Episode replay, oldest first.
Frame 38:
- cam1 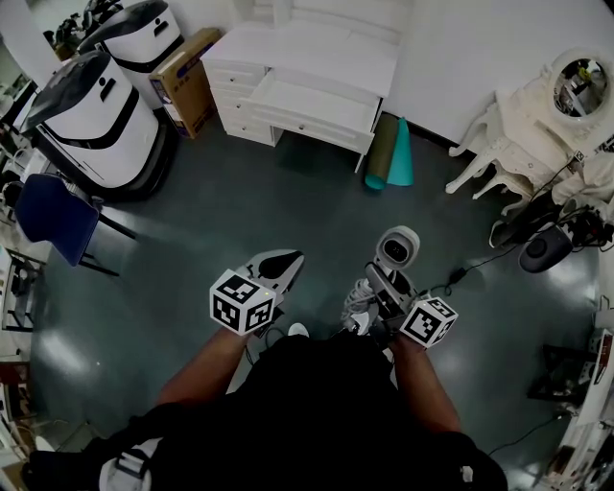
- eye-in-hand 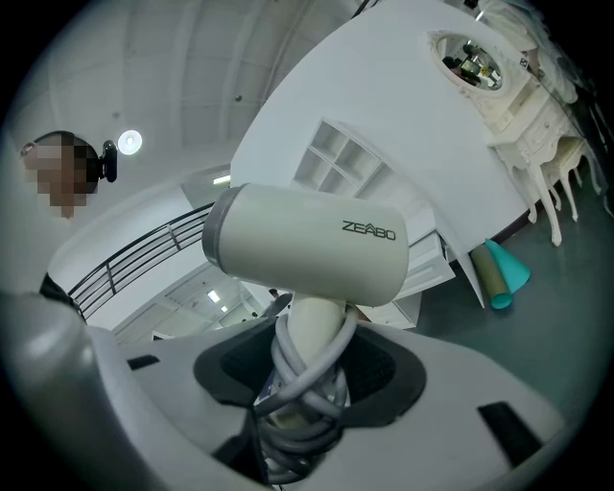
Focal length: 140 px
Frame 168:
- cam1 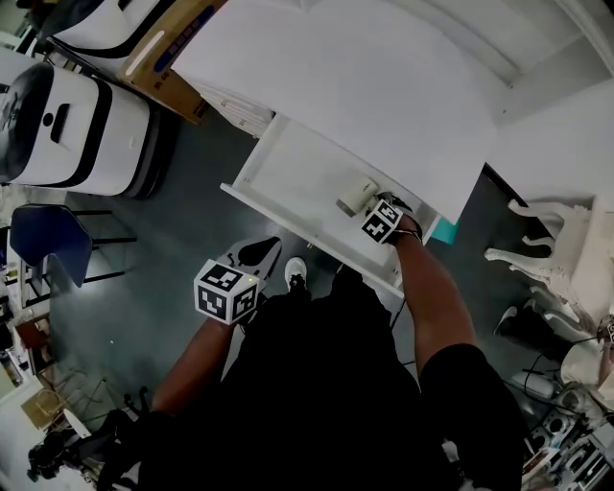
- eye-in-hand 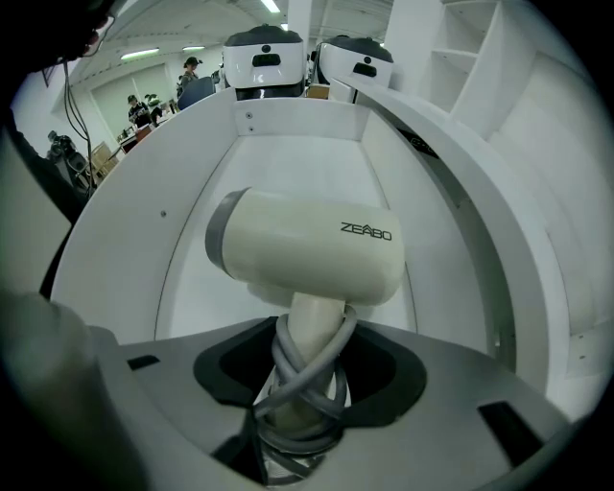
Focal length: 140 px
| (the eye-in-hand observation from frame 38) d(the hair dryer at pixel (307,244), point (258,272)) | 3.4cm. |
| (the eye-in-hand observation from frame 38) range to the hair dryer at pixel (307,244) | 7.7cm. |
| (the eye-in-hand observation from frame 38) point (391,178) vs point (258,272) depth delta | 105.3cm. |
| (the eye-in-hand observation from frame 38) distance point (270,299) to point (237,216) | 257.8cm. |
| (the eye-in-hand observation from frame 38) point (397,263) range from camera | 7.8cm. |
